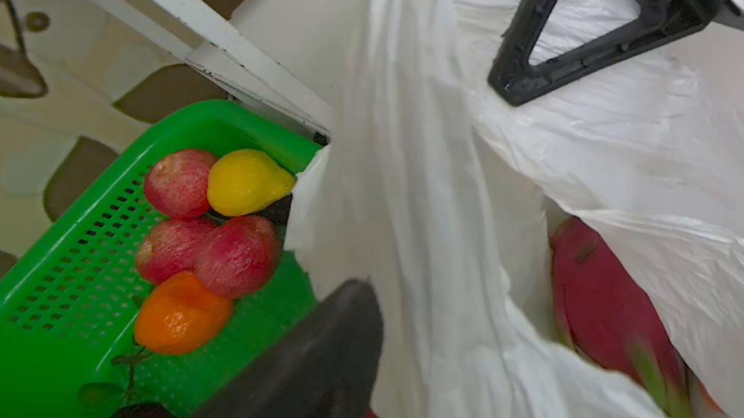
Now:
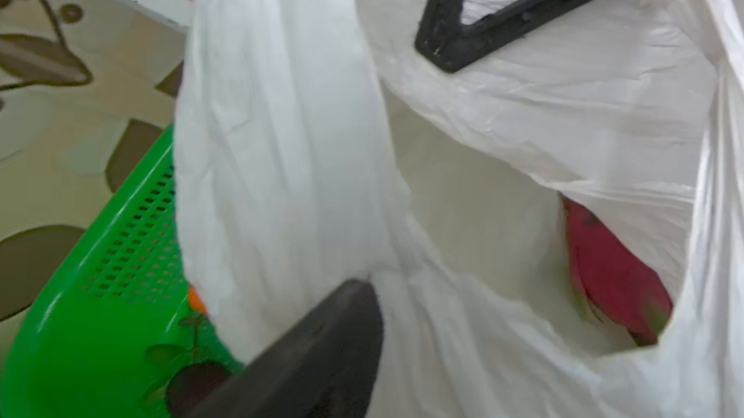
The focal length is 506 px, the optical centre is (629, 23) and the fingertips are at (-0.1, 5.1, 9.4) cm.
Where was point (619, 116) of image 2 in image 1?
[641, 155]
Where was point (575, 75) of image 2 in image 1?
[612, 116]
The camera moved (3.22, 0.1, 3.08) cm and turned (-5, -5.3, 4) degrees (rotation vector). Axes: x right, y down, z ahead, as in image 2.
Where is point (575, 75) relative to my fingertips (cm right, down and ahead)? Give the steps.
Same point in image 1: (612, 116)
Lens distortion: small
Corrected for the turn = (612, 116) rotated by (5, 5.3, -4) degrees = (664, 70)
Disparity in x = 664 - 575 = 89 px
Pixels from centre = 664 - 629 = 35 px
Depth = (focal length · move right - pixels from centre · move ahead) / disparity = (506 · 3.22 - 35 · 3.08) / 89 = (1629.32 - 107.8) / 89 = 1521.52 / 89 = 17.1 cm
Right of the camera ≈ -1.8 cm
Down from the camera ≈ 1.6 cm
From the fingertips = (right, down, depth) - fingertips = (-1.8, 1.6, 17.1) - (-0.1, 5.1, 9.4) = (-1.7, -3.5, 7.7) cm
Between the fingers? no
